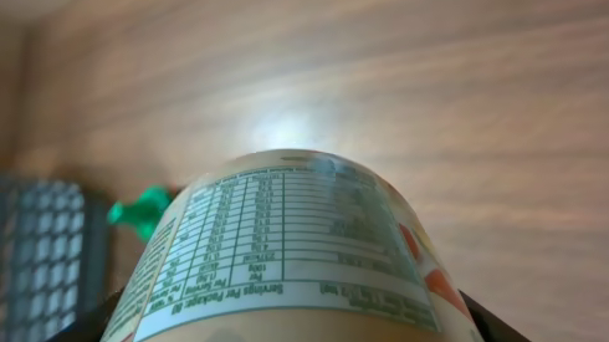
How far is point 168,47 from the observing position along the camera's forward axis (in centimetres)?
56.2

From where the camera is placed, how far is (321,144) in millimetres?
412

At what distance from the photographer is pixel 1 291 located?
1.539ft

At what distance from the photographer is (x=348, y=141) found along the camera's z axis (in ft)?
1.297

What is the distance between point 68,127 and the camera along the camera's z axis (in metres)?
0.692

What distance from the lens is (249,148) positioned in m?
0.464

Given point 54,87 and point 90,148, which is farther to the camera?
point 54,87

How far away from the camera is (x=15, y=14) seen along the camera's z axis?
0.780m

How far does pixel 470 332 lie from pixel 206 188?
0.197 ft

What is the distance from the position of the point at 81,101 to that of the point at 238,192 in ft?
2.328

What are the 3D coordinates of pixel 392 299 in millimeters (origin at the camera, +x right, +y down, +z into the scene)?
(14, 20, 65)

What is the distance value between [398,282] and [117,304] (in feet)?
0.176

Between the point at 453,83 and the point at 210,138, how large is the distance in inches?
11.43

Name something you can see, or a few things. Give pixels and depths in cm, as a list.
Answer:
- labelled container (295,260): 6.7 cm

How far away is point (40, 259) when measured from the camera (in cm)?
51.2

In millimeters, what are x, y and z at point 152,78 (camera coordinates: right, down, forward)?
(-223, -134, 577)

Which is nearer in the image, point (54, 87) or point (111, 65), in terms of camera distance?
point (111, 65)

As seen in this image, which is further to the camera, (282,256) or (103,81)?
(103,81)
